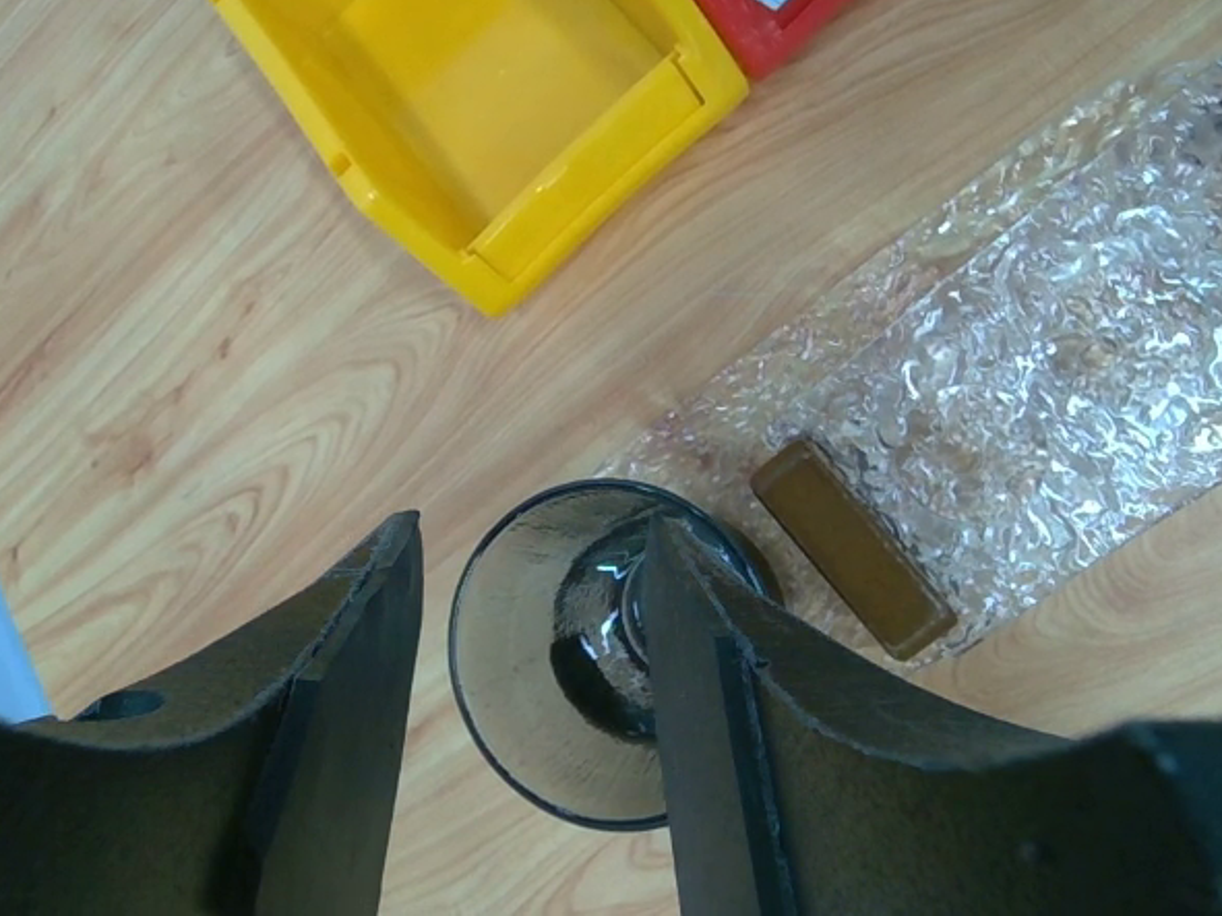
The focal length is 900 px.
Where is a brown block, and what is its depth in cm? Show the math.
Location: (817, 511)
Edges: (774, 456), (929, 642)
Size in pixels = sqrt((929 - 774)^2 + (642 - 456)^2) = 242 px
True size: about 5.8 cm
Distance from the camera = focal length * true size / size in pixels = 900 * 5.8 / 242 = 21.6 cm
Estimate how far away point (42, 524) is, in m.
0.44
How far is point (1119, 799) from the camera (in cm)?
3.5
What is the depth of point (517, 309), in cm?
35.1
